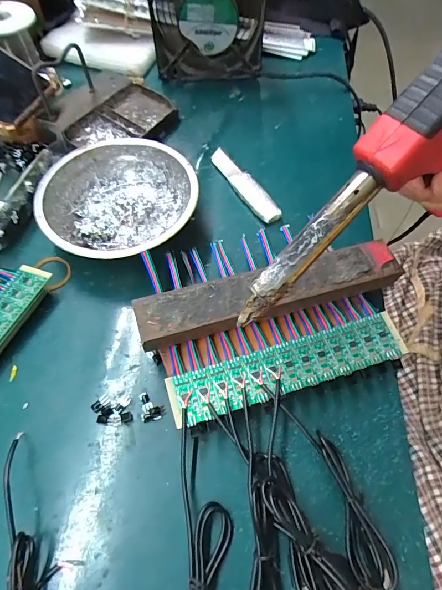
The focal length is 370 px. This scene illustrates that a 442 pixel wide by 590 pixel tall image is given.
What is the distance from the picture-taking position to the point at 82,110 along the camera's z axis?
0.385m

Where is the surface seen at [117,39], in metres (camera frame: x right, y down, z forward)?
(-0.132, -0.326, 0.467)

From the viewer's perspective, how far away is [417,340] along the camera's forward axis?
0.352 metres

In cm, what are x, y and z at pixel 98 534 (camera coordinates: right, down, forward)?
(-7.1, 13.8, 21.2)

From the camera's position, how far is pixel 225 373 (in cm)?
24.3

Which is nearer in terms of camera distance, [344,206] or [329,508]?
[344,206]

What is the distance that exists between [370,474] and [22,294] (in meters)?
0.271

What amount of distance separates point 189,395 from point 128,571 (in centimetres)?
10.0

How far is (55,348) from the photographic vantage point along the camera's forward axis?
0.273m

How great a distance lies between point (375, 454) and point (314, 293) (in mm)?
111

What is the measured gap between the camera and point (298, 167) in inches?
14.42

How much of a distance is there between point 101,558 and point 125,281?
185mm

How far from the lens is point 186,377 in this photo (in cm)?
24.1

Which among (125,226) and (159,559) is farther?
(125,226)

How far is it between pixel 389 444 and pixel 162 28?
507 millimetres

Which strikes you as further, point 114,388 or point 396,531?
point 114,388

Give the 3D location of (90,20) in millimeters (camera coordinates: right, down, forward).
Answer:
(-165, -348, 464)

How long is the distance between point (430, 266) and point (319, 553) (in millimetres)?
334

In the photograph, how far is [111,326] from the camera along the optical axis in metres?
0.279

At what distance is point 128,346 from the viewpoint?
0.271 meters

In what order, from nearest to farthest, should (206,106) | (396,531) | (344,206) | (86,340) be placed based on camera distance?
1. (344,206)
2. (396,531)
3. (86,340)
4. (206,106)

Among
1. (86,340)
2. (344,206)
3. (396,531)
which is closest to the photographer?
(344,206)

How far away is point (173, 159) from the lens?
321 mm
